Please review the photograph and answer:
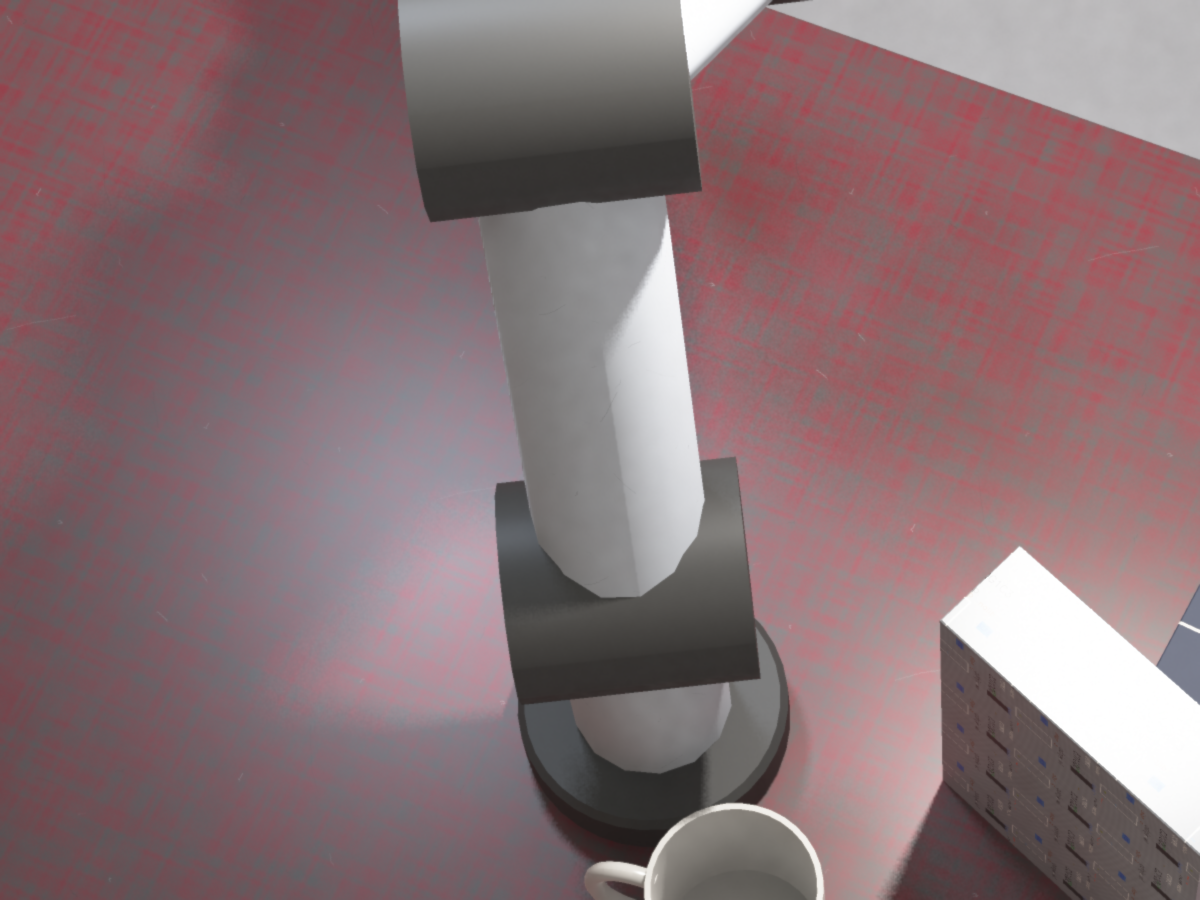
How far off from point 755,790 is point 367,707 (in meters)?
0.22

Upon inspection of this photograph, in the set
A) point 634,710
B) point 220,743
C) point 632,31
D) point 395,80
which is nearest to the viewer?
point 632,31

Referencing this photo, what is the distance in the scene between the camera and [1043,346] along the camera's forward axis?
2177mm

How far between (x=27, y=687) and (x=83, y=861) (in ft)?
0.35

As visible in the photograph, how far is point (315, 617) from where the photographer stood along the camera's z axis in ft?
7.04

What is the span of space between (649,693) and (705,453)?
24.9 centimetres

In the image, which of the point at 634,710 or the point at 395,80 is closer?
the point at 634,710

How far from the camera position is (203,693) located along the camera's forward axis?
6.990 ft

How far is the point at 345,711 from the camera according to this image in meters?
2.12

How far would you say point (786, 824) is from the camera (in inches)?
77.44

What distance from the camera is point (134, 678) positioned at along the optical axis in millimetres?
2138

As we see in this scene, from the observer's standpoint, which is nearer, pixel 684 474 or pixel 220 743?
pixel 684 474

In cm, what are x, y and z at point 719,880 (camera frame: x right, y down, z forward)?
(6.3, 22.6, 205.6)

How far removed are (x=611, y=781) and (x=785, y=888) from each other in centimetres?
10.7

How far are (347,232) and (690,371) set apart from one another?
0.22m

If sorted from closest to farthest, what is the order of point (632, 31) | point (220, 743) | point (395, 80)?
point (632, 31)
point (220, 743)
point (395, 80)

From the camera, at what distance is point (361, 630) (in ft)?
7.02

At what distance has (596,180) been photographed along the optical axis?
1.67m

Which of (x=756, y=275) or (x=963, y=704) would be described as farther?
(x=756, y=275)

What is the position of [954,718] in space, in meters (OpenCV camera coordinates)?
(0.179, 0.135, 1.974)

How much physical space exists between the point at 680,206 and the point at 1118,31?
3.505 ft

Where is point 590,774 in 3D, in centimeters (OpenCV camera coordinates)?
(-0.5, 17.0, 205.4)

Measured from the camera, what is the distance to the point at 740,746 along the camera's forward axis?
6.738 ft
